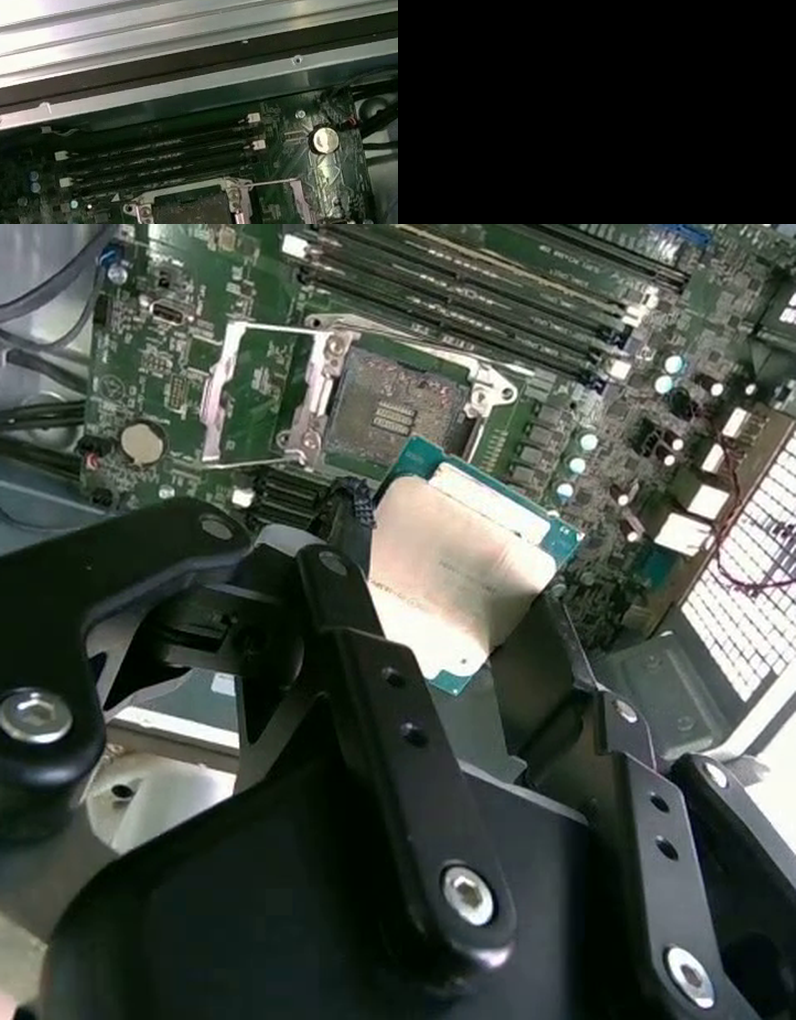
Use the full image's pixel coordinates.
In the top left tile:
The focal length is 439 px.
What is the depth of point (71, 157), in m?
0.34
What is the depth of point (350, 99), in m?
0.35
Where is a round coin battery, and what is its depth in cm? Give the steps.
Position in the image: (323, 139)
Edge pixels: (307, 141), (339, 141)
Size in pixels = 339 - 307 = 32 px
Physical size ≈ 2.4 cm
Distance = focal length * physical size / size in pixels = 439 * 2.4 / 32 = 32.9 cm
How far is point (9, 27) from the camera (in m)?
0.37
